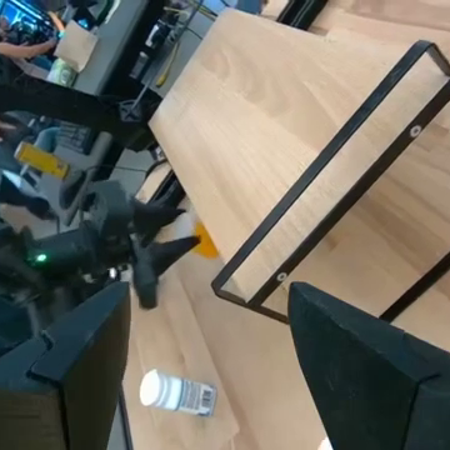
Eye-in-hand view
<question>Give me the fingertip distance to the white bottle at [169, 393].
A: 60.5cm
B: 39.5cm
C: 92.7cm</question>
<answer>B</answer>
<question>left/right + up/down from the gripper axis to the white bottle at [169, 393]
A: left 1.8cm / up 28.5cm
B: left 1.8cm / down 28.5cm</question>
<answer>B</answer>
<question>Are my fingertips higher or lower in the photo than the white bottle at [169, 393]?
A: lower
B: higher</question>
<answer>B</answer>
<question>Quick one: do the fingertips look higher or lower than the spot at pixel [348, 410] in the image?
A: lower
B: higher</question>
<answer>B</answer>
